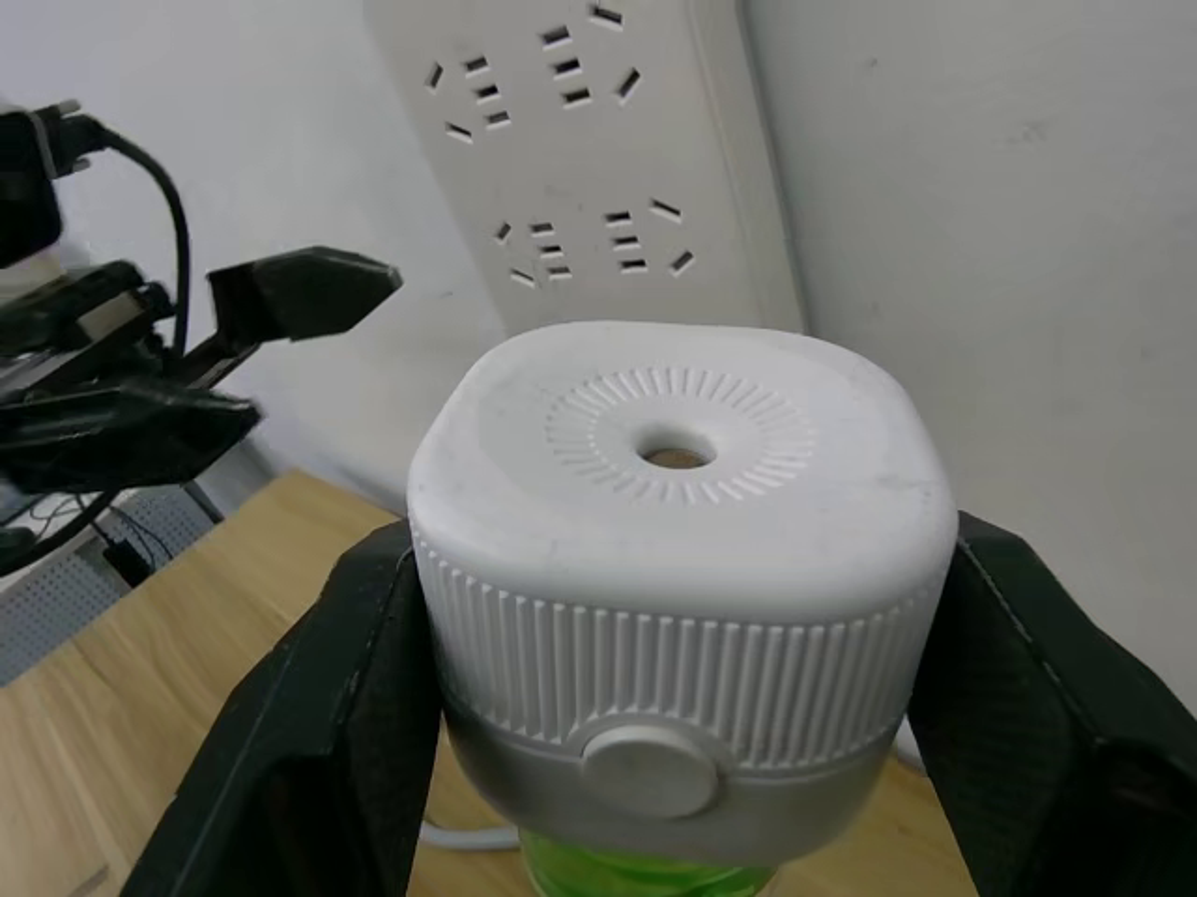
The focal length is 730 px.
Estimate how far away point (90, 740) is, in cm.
45.2
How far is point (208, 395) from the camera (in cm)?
16.7
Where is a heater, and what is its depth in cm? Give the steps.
Location: (674, 507)
Opposite edges: (427, 609), (936, 609)
Apparent span = 936 − 427 = 509 px
Real span ≈ 4.9 cm
Depth = focal length × real span ÷ apparent span = 730 × 4.9 ÷ 509 = 7.0 cm
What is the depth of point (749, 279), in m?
0.17
